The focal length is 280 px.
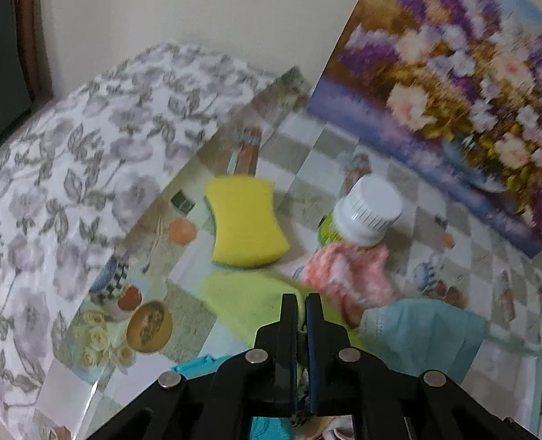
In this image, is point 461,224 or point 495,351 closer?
point 495,351

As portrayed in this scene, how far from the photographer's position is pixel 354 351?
0.249 feet

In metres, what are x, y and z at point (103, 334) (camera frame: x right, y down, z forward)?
(-0.157, 0.102, 0.205)

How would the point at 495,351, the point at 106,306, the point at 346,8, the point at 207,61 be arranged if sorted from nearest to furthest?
the point at 106,306 < the point at 495,351 < the point at 346,8 < the point at 207,61

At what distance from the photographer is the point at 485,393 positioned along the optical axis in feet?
0.777

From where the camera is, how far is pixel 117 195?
0.291m

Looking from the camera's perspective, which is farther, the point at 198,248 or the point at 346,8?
the point at 346,8

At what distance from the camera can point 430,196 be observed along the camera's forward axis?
40.8 centimetres

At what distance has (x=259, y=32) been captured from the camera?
462 millimetres

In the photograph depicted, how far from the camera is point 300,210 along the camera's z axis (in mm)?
335

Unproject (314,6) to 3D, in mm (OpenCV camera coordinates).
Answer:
(68, -390, 388)

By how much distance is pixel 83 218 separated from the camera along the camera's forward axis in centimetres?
26.5

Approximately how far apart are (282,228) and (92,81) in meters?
0.455

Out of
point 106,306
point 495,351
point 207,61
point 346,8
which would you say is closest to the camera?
point 106,306

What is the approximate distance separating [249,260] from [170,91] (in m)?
0.333

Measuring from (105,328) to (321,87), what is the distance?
445 millimetres

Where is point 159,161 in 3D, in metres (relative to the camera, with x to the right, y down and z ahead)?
(-0.143, -0.076, 0.330)

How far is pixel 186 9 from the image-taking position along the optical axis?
470mm

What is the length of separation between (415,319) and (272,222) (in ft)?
0.579

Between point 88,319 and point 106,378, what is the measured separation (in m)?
0.057

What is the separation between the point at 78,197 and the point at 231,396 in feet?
1.049

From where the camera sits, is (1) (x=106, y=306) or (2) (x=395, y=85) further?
(2) (x=395, y=85)

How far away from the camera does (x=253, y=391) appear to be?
6.7 cm
